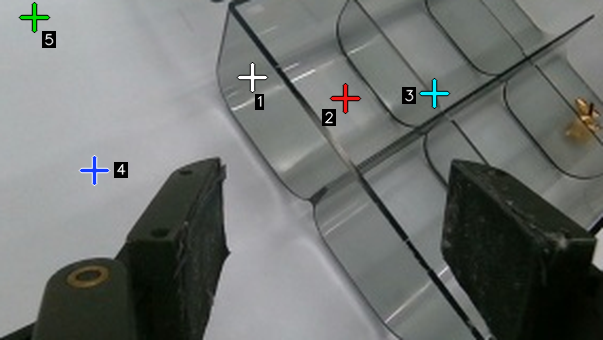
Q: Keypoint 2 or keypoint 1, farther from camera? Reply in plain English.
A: Measured from the camera, the farther of keypoint 2 and keypoint 1 is keypoint 2.
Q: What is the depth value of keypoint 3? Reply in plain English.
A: Keypoint 3 has a depth from the camera of 210 millimeters.
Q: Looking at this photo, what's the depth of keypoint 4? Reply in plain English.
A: Keypoint 4 lies at roughly 153 millimeters from the camera.
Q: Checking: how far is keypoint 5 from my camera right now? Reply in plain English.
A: In camera coordinates, keypoint 5 has a depth of 168 millimeters.
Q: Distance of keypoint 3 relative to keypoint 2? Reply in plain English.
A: The estimated distance from keypoint 3 to keypoint 2 is 45 millimeters.
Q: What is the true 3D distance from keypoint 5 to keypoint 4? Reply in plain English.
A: The estimated distance from keypoint 4 to keypoint 5 is 65 millimeters.
